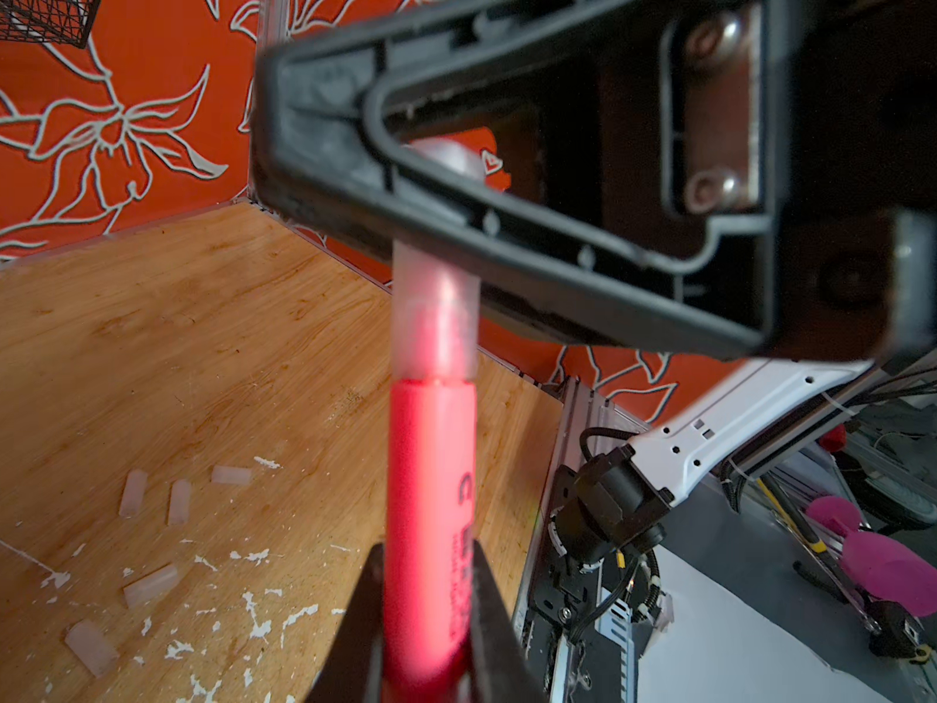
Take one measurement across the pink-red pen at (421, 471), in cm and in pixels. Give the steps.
Physical size ≈ 1.4 cm
Edges: (388, 470), (474, 473)
Apparent size = √((474 − 388)² + (473 − 470)²) = 86 px
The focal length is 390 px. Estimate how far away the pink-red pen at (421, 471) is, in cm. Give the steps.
Distance = focal length × physical size / apparent size = 390 × 1.4 / 86 = 6.3 cm
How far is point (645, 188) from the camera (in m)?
0.066
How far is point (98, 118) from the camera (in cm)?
53.5
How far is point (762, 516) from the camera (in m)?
0.628
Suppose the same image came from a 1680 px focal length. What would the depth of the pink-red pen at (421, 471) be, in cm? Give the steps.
Distance = focal length × physical size / apparent size = 1680 × 1.4 / 86 = 27.3 cm
